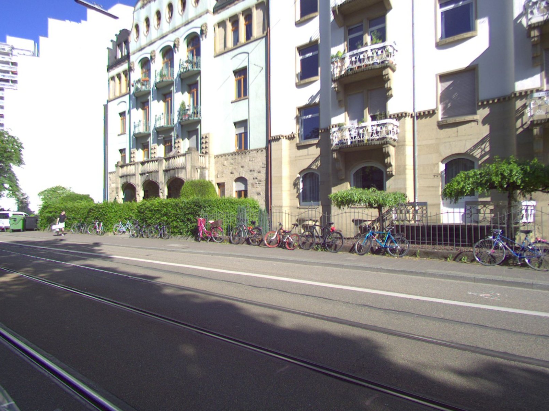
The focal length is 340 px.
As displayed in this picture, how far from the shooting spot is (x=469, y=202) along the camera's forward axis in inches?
487

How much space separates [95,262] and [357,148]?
12.3 meters

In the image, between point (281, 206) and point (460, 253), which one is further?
point (281, 206)

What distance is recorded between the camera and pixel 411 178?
16246 mm

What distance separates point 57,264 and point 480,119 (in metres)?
16.6

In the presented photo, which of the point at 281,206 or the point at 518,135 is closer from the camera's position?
the point at 518,135

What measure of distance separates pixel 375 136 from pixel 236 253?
8588 millimetres

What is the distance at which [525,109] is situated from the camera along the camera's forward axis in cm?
1370

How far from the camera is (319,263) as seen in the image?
973cm

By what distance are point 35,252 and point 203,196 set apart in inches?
311

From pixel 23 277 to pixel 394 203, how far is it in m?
11.9

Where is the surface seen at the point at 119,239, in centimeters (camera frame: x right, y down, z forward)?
(-884, 189, 1900)

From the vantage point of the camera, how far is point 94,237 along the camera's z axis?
809 inches

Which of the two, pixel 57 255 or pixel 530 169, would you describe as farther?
pixel 57 255

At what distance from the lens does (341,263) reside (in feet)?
31.3

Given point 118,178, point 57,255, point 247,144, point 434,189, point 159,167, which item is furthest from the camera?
point 118,178

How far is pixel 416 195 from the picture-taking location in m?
16.2

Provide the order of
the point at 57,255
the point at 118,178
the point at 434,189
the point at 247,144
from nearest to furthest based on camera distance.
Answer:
the point at 57,255
the point at 434,189
the point at 247,144
the point at 118,178

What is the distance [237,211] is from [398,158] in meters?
7.86

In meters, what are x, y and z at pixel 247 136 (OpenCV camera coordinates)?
(-1.79, -4.36, 22.11)

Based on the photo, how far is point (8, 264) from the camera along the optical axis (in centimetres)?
968

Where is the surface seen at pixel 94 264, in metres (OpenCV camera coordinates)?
(-5.33, 1.71, 9.80)

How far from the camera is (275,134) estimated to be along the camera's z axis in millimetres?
20592
